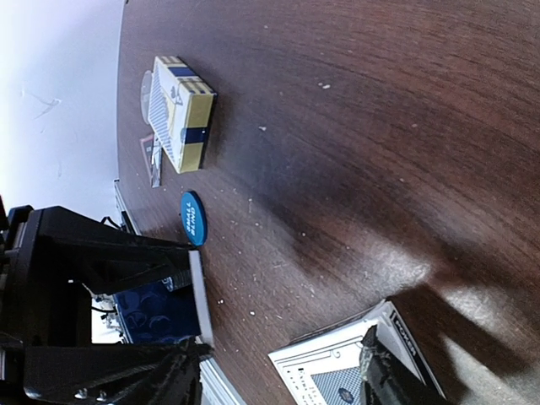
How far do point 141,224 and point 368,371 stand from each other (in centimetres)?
44.6

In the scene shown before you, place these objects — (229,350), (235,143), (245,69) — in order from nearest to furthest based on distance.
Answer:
(245,69), (235,143), (229,350)

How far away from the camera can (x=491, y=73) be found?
6.2cm

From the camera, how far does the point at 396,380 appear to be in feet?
0.205

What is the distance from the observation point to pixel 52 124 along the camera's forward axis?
468mm

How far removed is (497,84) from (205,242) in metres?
0.228

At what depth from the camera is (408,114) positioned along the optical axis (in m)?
0.088

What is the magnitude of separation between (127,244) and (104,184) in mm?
605

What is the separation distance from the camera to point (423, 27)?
0.074 m

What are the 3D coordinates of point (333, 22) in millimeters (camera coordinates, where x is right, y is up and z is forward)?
(25, 74, 101)

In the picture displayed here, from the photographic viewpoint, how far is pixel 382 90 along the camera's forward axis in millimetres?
93

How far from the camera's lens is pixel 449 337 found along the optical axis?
8.6cm

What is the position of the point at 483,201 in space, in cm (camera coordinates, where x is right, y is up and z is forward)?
(6.5, 0.0, 7.3)

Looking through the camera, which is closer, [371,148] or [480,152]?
[480,152]

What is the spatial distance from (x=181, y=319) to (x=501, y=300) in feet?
0.885

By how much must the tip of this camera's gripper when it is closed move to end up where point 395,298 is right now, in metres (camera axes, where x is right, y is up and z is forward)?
(0.047, 0.015, 0.012)

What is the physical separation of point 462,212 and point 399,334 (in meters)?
0.050

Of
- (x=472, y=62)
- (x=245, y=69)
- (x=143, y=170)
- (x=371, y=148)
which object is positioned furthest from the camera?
(x=143, y=170)

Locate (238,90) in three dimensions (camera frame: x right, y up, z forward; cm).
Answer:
(-2.1, 6.6, 16.2)

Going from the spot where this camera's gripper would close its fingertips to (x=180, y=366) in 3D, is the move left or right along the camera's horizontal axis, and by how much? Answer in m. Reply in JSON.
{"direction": "left", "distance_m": 0.031}

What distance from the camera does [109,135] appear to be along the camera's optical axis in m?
0.555

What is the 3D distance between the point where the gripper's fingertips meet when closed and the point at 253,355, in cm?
14.4

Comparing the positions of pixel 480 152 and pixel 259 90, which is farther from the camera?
pixel 259 90

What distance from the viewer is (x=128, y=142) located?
43.2cm

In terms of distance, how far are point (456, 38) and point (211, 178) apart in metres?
0.179

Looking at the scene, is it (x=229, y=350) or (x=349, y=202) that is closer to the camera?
(x=349, y=202)

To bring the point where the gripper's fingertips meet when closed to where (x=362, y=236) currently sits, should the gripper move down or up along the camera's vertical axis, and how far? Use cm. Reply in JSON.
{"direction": "up", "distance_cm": 4.0}
